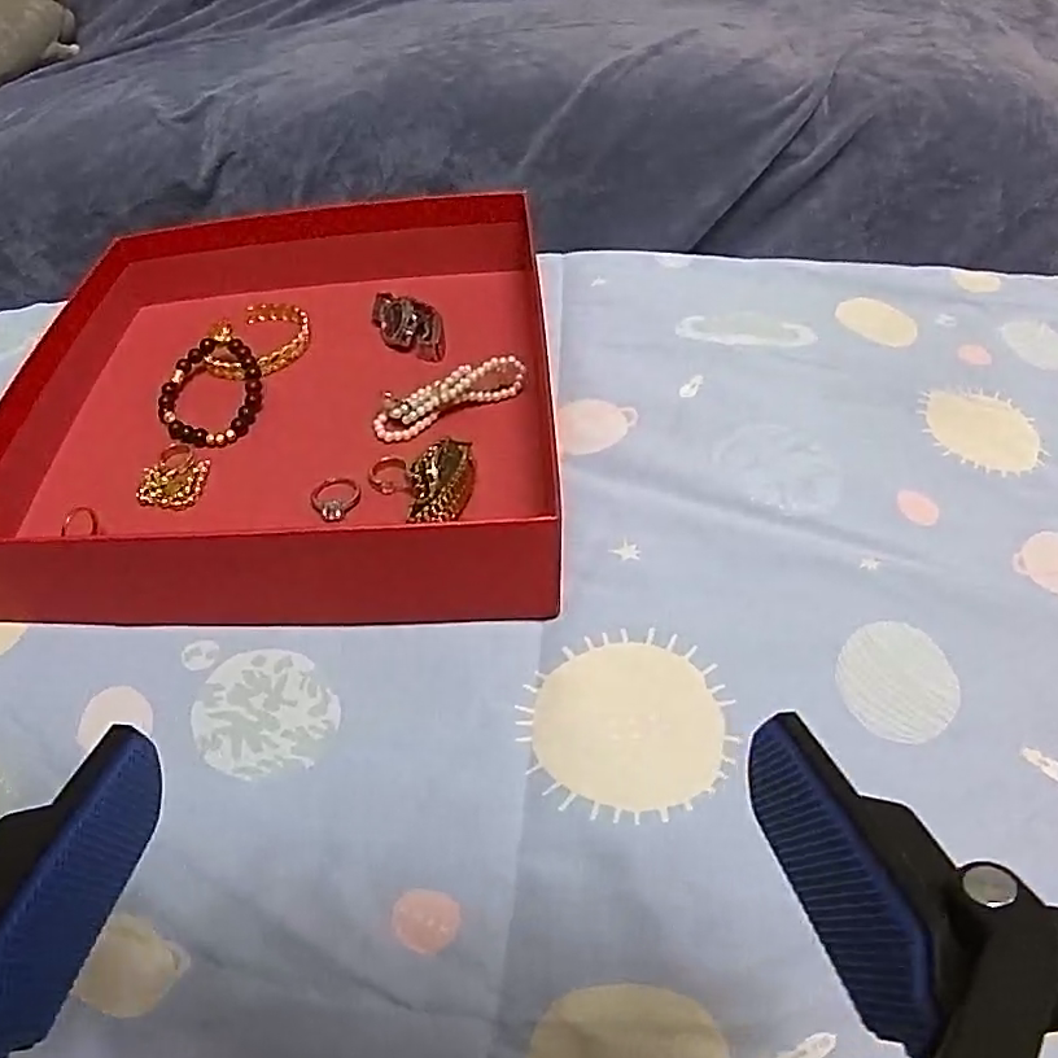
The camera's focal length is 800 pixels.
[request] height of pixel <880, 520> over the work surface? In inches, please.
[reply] 0.0 inches
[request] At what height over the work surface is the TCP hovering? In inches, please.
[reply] 4.2 inches
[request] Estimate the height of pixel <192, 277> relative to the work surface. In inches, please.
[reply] 0.6 inches
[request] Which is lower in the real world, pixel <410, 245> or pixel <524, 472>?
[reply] Pixel <524, 472>
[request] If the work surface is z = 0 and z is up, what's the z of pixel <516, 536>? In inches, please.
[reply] 1.7 inches
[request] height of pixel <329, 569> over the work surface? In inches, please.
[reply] 1.2 inches
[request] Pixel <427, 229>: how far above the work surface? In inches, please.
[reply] 1.2 inches
